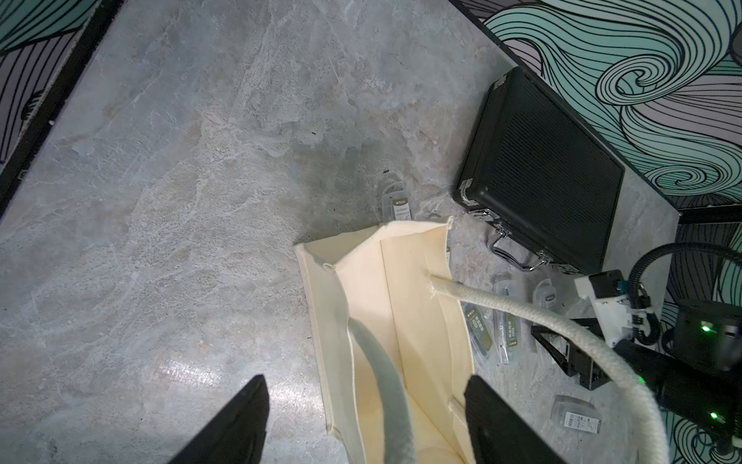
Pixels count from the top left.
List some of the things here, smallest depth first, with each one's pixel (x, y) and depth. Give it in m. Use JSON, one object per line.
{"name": "clear plastic package", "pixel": [395, 198], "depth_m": 0.380}
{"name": "black briefcase", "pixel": [533, 169], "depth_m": 0.404}
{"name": "clear plastic package", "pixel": [481, 339], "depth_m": 0.428}
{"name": "clear plastic package", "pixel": [507, 326], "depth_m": 0.450}
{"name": "clear plastic package", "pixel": [544, 294], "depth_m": 0.486}
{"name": "clear plastic package", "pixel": [569, 413], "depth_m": 0.492}

